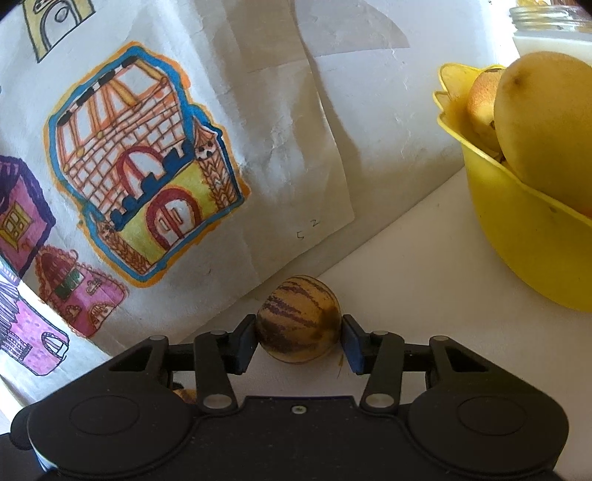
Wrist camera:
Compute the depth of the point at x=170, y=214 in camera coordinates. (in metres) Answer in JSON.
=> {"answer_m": 0.122}
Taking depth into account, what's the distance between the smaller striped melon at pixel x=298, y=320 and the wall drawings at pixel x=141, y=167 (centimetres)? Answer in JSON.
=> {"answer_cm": 10.5}
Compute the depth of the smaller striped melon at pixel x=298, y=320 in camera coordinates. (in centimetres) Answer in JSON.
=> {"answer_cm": 13.5}
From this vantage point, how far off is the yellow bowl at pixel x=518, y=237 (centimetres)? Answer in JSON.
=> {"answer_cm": 10.5}
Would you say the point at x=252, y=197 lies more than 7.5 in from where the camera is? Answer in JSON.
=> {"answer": false}
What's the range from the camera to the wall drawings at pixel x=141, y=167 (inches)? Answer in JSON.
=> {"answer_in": 4.1}
